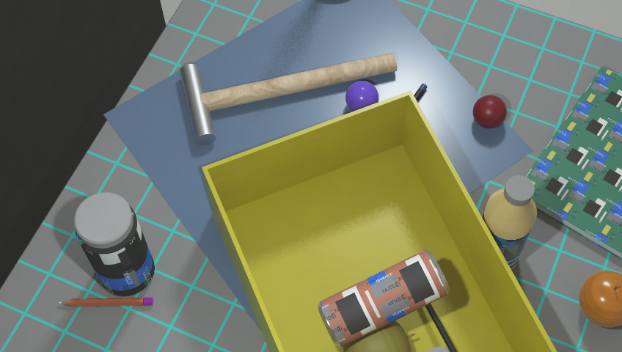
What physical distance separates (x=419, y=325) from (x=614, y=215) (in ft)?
0.91

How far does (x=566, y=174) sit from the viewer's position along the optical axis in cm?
121.6

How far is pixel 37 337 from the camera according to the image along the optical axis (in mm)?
1142

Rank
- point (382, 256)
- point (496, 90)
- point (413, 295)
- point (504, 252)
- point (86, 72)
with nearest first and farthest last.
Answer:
point (413, 295) < point (504, 252) < point (382, 256) < point (496, 90) < point (86, 72)

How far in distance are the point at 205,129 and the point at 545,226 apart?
0.44 m

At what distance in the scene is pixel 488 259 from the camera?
1086mm

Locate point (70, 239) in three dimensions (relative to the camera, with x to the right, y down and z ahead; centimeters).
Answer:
(-29.3, 7.7, 120.0)

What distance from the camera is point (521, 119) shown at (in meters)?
1.27

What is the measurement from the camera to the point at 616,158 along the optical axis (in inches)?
48.26

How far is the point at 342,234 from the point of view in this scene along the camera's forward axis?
119.5cm

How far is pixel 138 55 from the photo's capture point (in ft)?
5.82

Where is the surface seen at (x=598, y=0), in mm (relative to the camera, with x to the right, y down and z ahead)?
(628, -384, 2154)

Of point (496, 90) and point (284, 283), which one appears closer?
point (284, 283)

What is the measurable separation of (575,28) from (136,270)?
673 mm

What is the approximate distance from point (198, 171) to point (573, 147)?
471mm

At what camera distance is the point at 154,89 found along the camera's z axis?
1300 millimetres

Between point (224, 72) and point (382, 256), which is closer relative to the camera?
point (382, 256)
